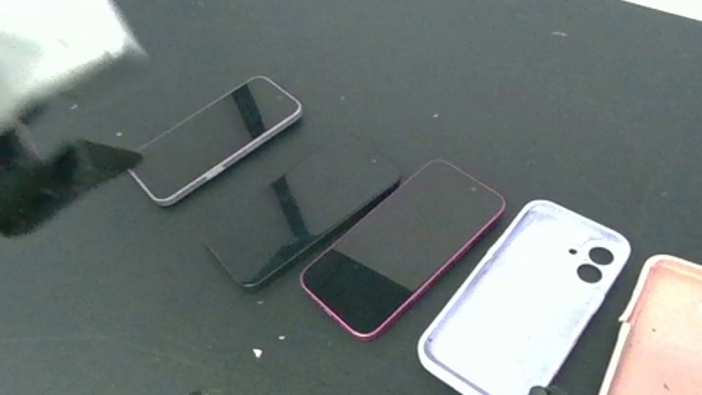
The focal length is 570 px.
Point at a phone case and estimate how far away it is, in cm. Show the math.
Position in the image: (508, 328)
Endpoints: (475, 268), (577, 340)
Size in pixels = √((577 - 475)² + (340 - 268)²) = 125 px
Real size ≈ 7.7 cm
Distance = focal length × real size / size in pixels = 570 × 7.7 / 125 = 35.1 cm
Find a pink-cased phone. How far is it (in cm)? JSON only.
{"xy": [372, 275], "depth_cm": 38.7}
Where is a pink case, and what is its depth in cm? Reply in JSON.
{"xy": [361, 335], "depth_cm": 36.2}
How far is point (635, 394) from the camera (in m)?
0.33
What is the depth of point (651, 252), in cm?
38.1
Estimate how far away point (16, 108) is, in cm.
23.5
